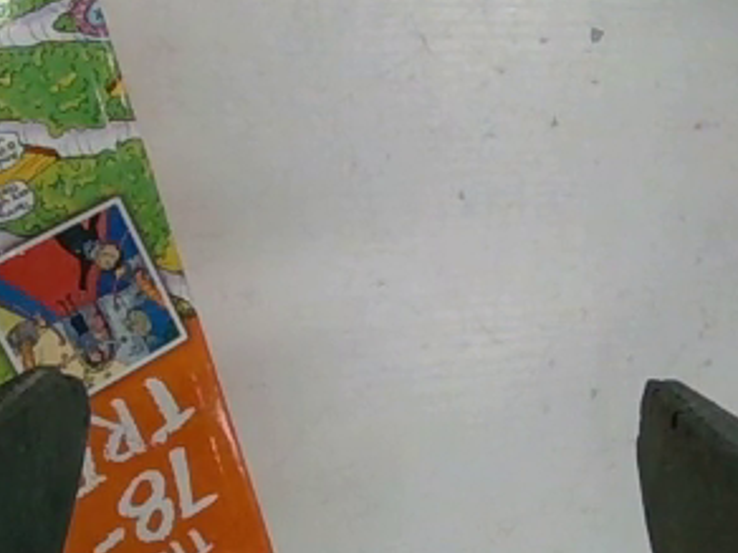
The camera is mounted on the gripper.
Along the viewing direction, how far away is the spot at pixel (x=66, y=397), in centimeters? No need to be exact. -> 15
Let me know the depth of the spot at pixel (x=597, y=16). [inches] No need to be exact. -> 13
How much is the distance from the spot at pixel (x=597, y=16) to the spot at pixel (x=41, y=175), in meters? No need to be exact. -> 0.18
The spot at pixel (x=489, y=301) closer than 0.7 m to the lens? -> yep
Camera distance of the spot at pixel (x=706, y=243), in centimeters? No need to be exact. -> 37
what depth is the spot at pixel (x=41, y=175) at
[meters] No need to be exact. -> 0.24
